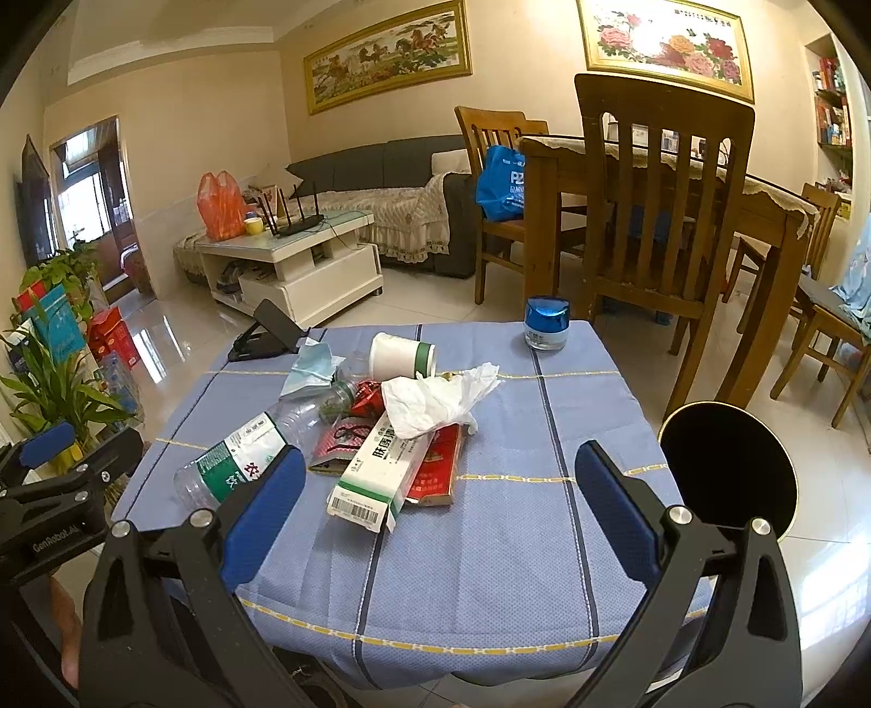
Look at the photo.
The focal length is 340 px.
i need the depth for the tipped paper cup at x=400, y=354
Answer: 38.7 cm
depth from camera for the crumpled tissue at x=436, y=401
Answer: 29.6 cm
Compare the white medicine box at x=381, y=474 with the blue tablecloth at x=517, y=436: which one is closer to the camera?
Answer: The white medicine box
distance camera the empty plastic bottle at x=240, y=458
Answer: 25.9 cm
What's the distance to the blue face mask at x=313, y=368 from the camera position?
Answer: 41.9 cm
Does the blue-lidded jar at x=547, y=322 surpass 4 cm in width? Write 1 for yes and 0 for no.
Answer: 1
